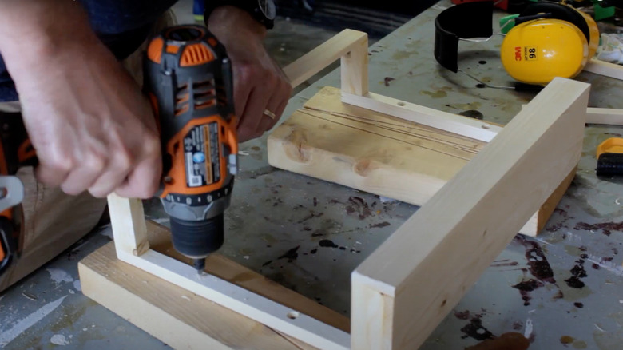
How broad is the drill chuck at x=197, y=236 in inches?
Answer: 1.8
Distance between the orange and black drill at x=192, y=135 and the drill chuck at x=197, y=236 please
[inches]
Answer: 3.9
How long is it, the light-colored lumber at x=378, y=152 in inches?
Answer: 12.6
